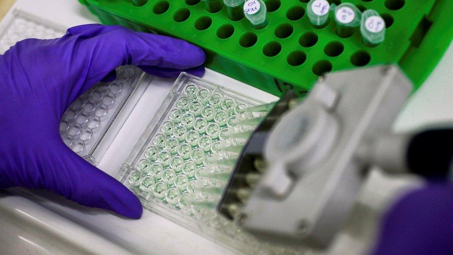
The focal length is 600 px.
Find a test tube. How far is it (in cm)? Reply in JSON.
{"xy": [372, 28], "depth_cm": 35.5}
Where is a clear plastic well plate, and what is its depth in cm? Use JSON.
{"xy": [193, 159], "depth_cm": 37.4}
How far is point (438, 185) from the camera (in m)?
0.234
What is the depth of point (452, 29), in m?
0.357
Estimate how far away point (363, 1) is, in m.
0.380
